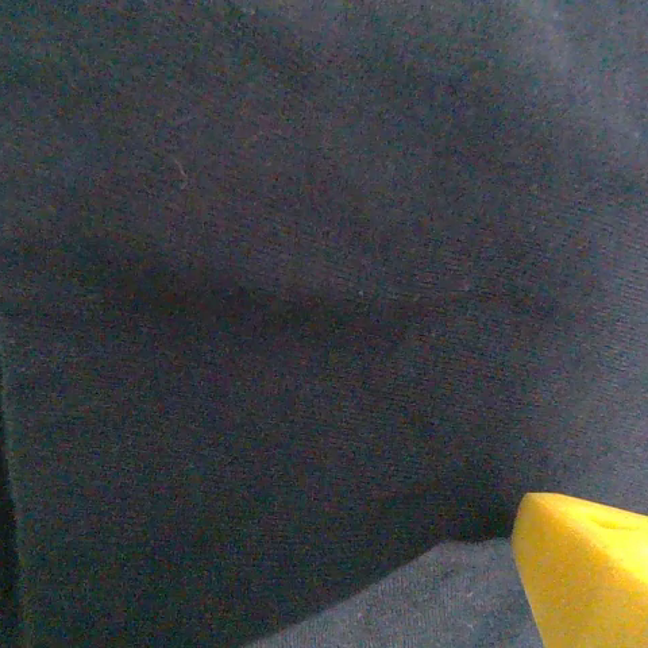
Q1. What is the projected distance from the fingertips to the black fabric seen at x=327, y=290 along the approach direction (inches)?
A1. 0.4 in more.

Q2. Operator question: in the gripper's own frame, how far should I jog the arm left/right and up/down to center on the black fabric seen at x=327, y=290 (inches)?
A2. Move 0.4 in right and 1.6 in up.

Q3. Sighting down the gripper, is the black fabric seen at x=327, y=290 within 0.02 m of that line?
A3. no

